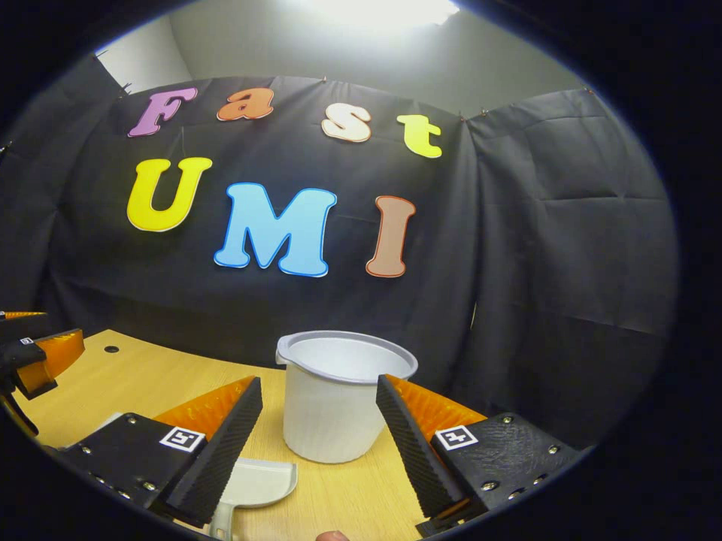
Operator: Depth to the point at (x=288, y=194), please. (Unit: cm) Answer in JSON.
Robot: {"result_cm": 58.2}
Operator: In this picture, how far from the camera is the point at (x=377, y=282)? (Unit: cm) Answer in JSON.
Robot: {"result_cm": 66.1}
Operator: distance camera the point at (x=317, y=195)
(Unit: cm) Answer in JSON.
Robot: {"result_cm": 59.8}
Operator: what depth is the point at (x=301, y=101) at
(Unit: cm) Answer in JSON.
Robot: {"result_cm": 56.6}
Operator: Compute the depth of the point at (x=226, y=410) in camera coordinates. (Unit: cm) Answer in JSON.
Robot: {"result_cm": 8.3}
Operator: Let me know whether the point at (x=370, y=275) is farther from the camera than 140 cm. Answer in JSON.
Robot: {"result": false}
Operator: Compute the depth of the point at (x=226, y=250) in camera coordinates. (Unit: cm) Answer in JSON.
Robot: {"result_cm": 54.8}
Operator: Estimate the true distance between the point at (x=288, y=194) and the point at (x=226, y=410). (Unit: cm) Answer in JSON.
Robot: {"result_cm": 59.6}
